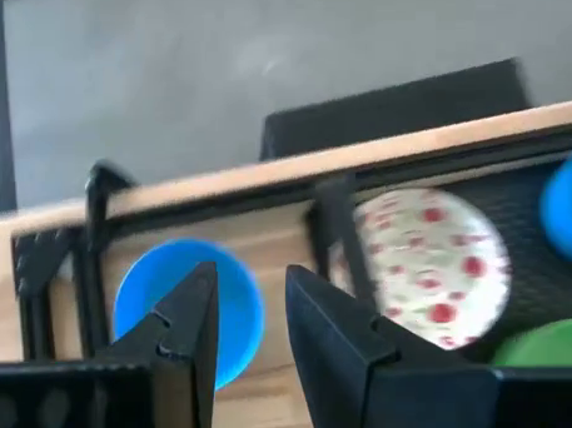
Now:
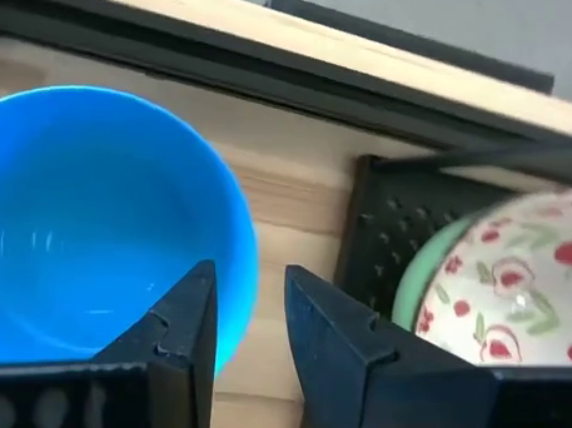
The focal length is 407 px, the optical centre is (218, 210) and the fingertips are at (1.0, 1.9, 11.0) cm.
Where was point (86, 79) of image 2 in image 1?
[169, 237]
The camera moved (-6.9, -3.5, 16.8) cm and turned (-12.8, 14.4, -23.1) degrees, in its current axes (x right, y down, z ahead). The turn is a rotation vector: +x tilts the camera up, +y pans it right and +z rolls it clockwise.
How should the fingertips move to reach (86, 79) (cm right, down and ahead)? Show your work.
In image 1: (169, 237)
Lens distortion: small, but the shift is too small to rely on once the turn is undone
Estimated depth ≈ 17.1 cm
Right of the camera = (x - centre x) * depth / focal length = (86 - 218) * 17.1 / 407 = -5.5 cm
Down from the camera = (y - centre y) * depth / focal length = (79 - 210) * 17.1 / 407 = -5.5 cm
From the fingertips = (right, down, depth) - fingertips = (-5.5, -5.5, 17.1) - (1.0, 1.9, 11.0) = (-6.5, -7.4, 6.1) cm
If I closed now, would that point be between the fingertips? no
